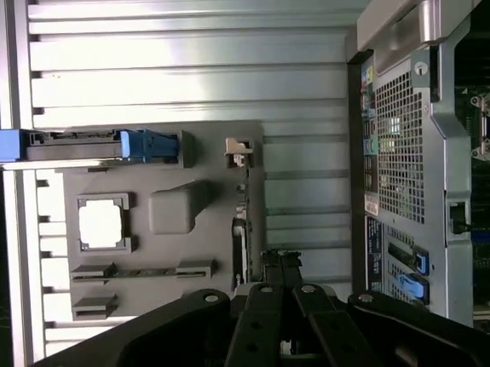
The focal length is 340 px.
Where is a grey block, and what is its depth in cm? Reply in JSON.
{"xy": [175, 207], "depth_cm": 22.5}
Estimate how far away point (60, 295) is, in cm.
37.5
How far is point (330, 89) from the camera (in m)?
0.367
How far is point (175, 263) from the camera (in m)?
0.368
